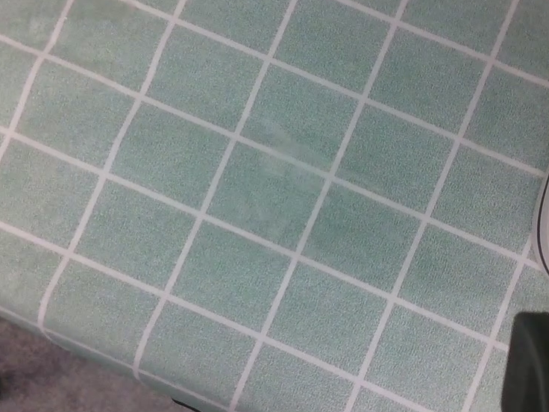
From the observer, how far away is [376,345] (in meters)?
0.301

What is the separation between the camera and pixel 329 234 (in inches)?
12.07

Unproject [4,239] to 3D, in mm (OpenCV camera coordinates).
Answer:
(-123, 15, 316)

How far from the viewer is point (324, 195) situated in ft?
1.012

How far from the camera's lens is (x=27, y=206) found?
0.317 metres

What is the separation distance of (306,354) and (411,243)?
0.069 meters

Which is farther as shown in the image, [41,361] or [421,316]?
[41,361]

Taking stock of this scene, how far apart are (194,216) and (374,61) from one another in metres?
0.110

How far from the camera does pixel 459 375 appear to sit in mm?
297

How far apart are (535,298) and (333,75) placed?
138mm

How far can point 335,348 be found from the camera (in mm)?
302

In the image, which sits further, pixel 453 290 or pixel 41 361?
pixel 41 361

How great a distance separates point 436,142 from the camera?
0.307 m

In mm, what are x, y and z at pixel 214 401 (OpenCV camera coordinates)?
(-27, 88, 305)

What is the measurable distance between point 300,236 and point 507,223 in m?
0.095

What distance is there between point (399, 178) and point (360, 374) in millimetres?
90

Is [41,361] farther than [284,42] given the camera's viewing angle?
Yes

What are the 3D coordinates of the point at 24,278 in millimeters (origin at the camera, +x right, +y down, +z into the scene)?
(-114, 33, 315)

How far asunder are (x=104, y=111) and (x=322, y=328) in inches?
5.60

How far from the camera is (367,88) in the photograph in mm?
312

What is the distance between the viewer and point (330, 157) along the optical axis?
12.20 inches
